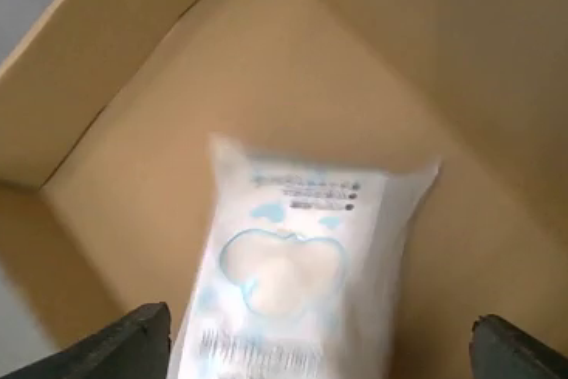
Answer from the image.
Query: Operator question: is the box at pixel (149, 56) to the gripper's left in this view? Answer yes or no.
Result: yes
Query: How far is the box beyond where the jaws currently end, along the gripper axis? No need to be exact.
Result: 8 inches
